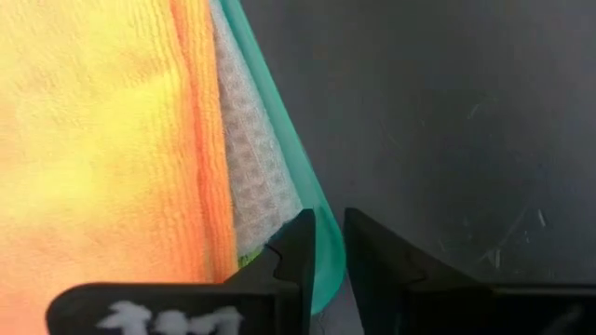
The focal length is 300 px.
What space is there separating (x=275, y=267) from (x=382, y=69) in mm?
149

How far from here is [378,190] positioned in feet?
0.549

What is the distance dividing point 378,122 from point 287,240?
0.116 metres

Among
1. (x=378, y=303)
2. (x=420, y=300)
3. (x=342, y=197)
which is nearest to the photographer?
(x=420, y=300)

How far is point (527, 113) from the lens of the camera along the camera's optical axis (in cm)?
18.1

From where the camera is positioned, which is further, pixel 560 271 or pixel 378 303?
pixel 560 271

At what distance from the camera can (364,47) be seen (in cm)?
17.7

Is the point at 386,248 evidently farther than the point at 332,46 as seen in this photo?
No

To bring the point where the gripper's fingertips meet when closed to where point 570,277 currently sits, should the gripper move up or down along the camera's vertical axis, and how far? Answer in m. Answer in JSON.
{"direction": "down", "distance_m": 0.043}

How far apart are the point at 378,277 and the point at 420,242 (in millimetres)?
107

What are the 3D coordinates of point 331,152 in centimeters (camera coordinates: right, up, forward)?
(1.8, 0.9, 16.8)

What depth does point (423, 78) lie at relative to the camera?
17.8cm

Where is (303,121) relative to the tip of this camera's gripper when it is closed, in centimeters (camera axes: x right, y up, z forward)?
(-0.8, 4.5, 6.0)

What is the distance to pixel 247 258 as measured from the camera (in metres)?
0.142

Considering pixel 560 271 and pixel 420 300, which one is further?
pixel 560 271

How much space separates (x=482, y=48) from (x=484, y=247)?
0.393 ft

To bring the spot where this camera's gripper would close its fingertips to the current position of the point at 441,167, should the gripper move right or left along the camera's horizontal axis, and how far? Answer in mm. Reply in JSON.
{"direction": "right", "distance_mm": 71}

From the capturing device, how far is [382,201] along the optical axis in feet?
0.547

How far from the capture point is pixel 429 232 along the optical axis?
0.167 m

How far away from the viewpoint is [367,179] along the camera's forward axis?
0.550 feet

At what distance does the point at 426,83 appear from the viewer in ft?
0.583

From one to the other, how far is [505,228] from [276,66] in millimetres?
160

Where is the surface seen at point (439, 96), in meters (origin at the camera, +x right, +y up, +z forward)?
(0.083, 0.043, 0.177)

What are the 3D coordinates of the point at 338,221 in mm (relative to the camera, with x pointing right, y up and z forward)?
(21, -28, 163)

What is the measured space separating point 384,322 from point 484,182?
0.456 ft

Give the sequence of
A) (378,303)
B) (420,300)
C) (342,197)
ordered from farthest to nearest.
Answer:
1. (342,197)
2. (378,303)
3. (420,300)

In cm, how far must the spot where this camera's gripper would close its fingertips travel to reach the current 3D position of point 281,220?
4.3
